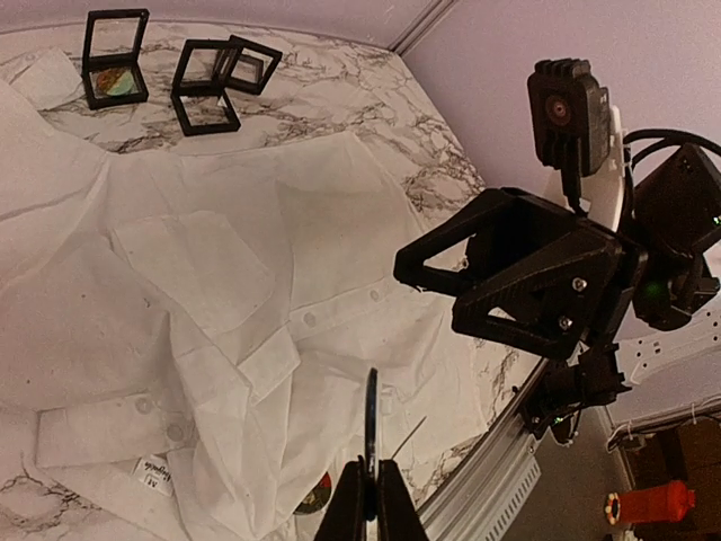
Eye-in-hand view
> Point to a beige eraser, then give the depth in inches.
beige eraser not visible
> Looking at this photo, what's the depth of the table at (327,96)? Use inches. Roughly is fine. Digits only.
21
